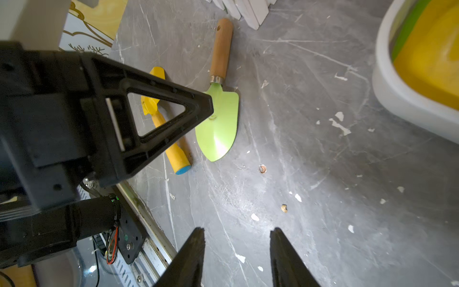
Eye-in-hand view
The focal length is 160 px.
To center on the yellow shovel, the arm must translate left.
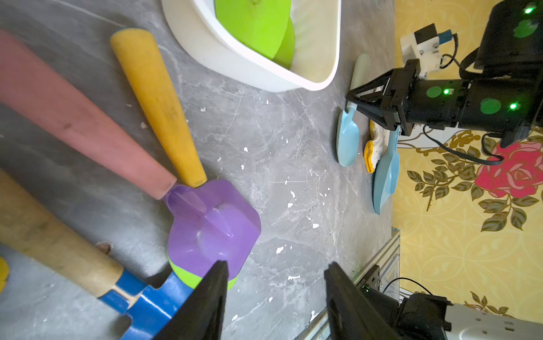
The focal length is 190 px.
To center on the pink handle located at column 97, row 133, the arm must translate left.
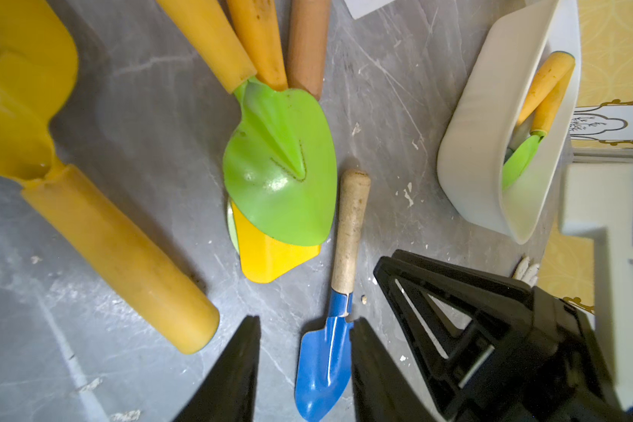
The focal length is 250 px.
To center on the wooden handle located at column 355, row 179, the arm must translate right.
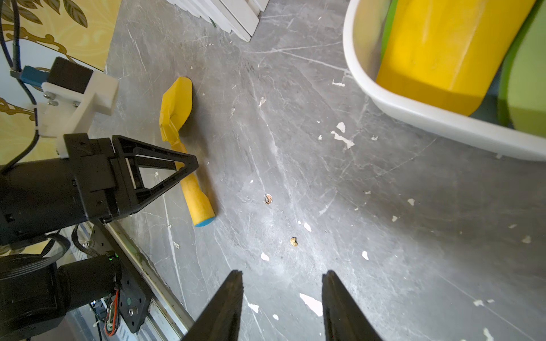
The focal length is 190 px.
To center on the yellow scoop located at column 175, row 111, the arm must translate left.
